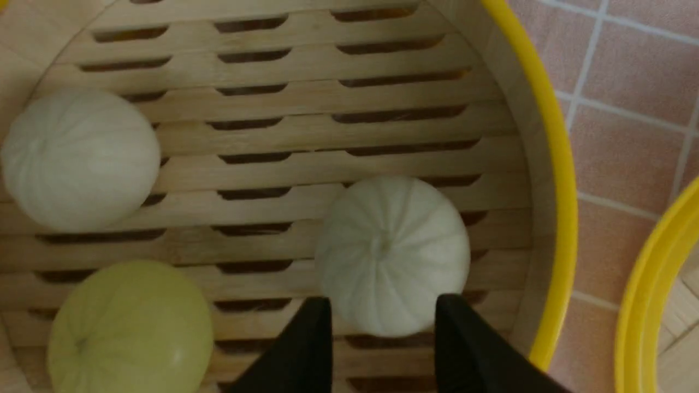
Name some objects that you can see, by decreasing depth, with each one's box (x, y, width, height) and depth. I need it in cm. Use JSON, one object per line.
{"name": "bamboo steamer basket", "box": [0, 0, 577, 393], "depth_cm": 20.2}
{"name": "yellow round lid", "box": [615, 180, 84, 213], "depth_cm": 18.8}

